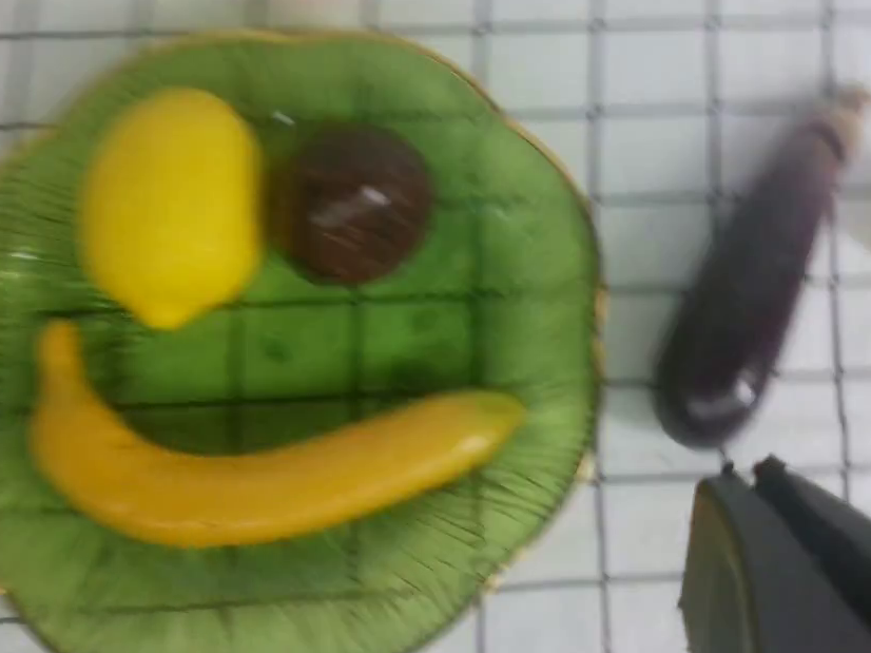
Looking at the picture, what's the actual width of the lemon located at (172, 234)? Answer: 6.0cm.
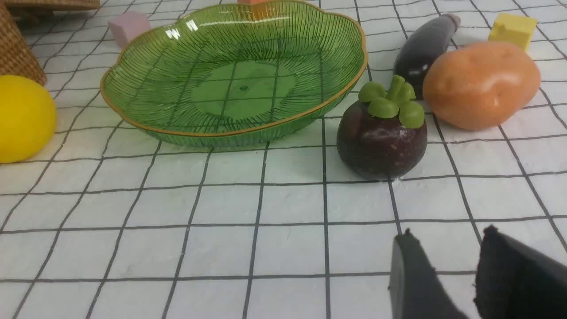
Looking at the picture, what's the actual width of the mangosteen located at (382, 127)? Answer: 6.2cm.
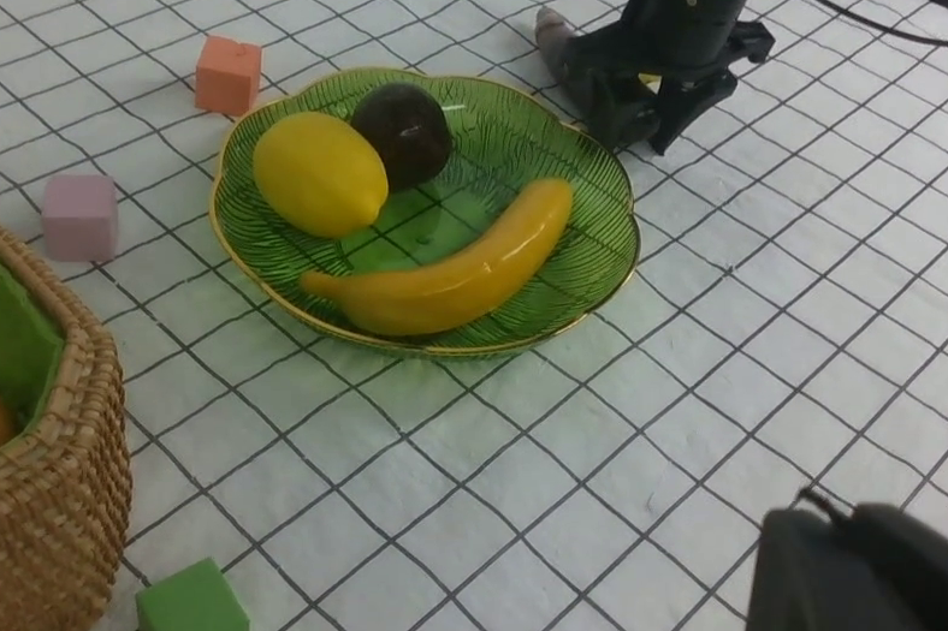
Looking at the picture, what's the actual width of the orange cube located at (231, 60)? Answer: 4.2cm.
